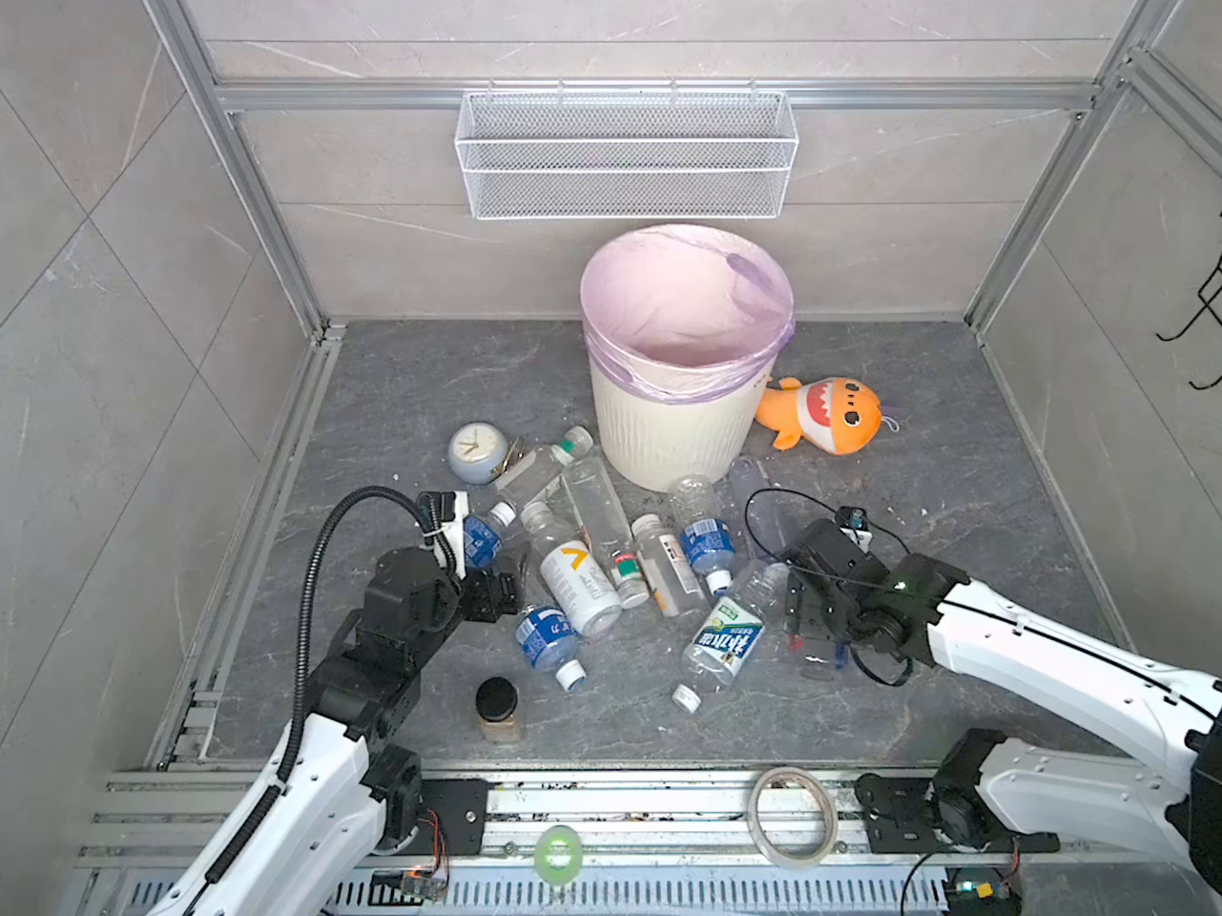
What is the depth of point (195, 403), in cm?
92.1
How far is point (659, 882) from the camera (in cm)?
72.1
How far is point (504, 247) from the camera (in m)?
1.149
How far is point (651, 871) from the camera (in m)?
0.724
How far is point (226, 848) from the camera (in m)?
0.474
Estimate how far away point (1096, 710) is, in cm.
48.0
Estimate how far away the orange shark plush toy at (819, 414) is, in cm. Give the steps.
Opposite edges: (817, 450), (821, 377)
True size ~ 10.7 cm
Apparent size = sqrt((821 - 817)**2 + (450 - 377)**2) = 73 px
Focal length ~ 700 px
Depth = focal length * true size / apparent size = 700 * 10.7 / 73 = 102.6 cm
